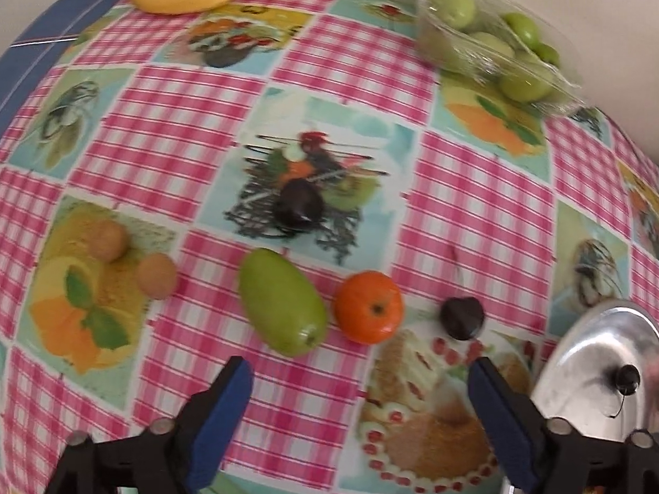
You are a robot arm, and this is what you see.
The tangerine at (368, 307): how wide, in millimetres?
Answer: Around 35mm
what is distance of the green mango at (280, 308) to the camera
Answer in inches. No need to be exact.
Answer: Around 6in
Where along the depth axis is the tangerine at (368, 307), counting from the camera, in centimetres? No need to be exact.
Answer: Around 15cm
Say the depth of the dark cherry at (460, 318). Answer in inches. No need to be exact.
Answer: Around 7in
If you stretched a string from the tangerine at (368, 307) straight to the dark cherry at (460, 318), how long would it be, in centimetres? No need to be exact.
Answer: Around 6cm
